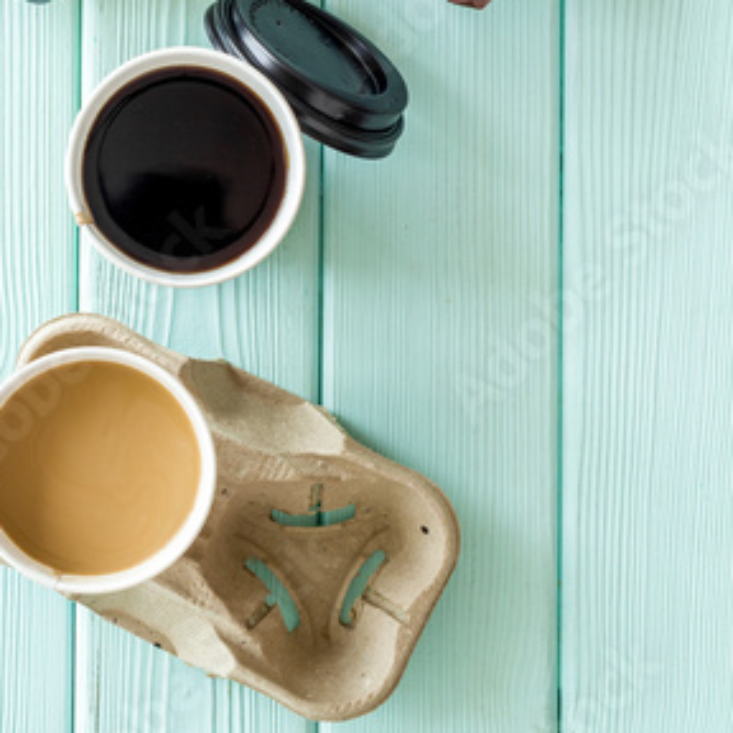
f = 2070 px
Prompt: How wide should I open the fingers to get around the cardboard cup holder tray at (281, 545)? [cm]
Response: 11.6 centimetres

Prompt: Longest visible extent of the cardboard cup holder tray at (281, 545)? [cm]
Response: 20.4 centimetres

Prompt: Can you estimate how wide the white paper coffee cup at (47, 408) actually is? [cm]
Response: 9.2 centimetres

